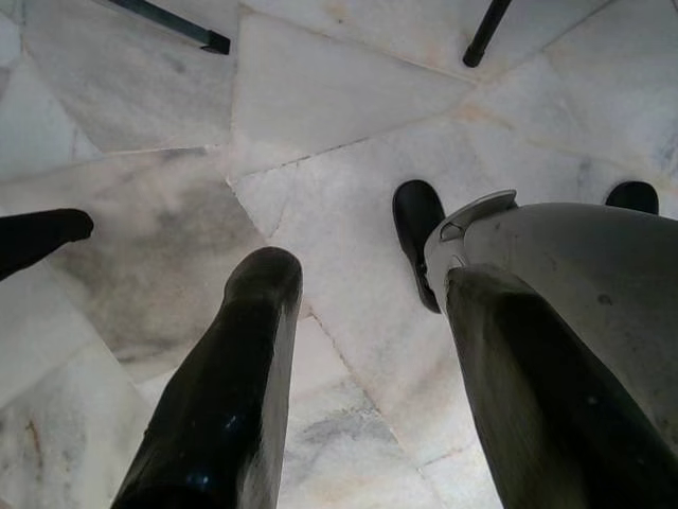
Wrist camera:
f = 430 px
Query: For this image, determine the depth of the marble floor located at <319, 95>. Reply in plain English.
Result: Relative to the camera, the marble floor located at <319, 95> sits at a depth of 23.4 in.
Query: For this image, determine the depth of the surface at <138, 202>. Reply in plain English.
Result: Relative to the camera, the surface at <138, 202> sits at a depth of 25.0 in.
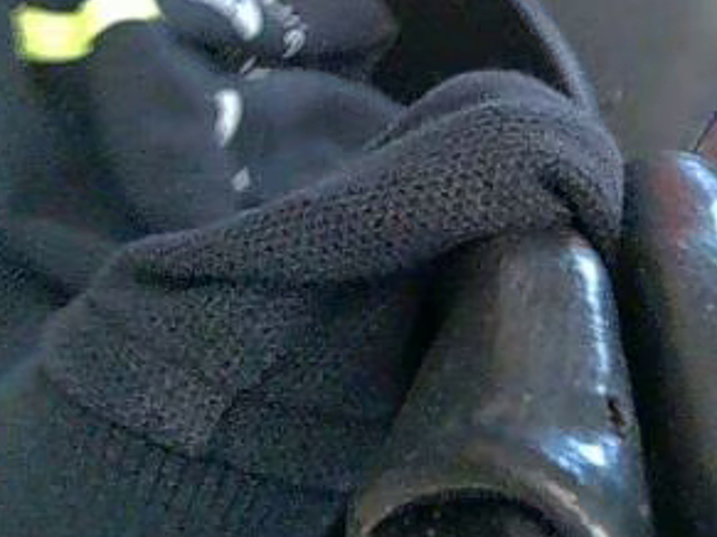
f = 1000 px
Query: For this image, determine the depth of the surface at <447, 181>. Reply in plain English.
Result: Relative to the camera, the surface at <447, 181> sits at a depth of 3.0 in.
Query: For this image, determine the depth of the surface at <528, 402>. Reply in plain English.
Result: Relative to the camera, the surface at <528, 402> sits at a depth of 2.4 in.
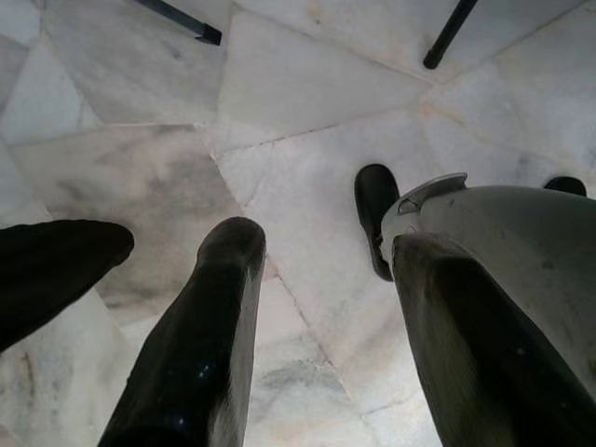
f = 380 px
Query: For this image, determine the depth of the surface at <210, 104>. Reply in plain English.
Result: Relative to the camera, the surface at <210, 104> sits at a depth of 24.2 in.
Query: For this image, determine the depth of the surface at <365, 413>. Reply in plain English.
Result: Relative to the camera, the surface at <365, 413> sits at a depth of 26.0 in.
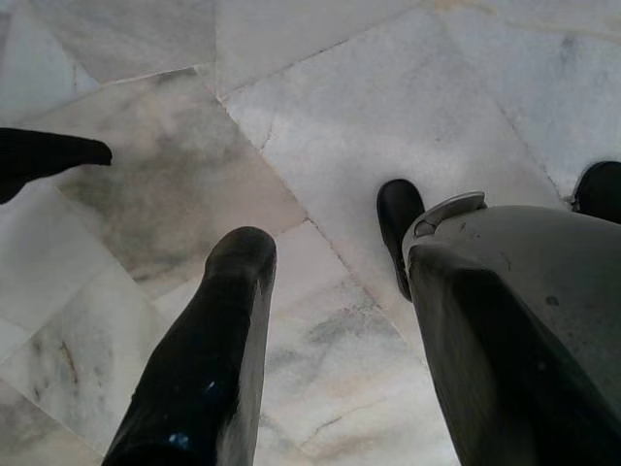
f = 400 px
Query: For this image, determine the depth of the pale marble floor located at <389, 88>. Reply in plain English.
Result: Relative to the camera, the pale marble floor located at <389, 88> sits at a depth of 22.6 in.
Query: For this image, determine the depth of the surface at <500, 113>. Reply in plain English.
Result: Relative to the camera, the surface at <500, 113> sits at a depth of 22.3 in.
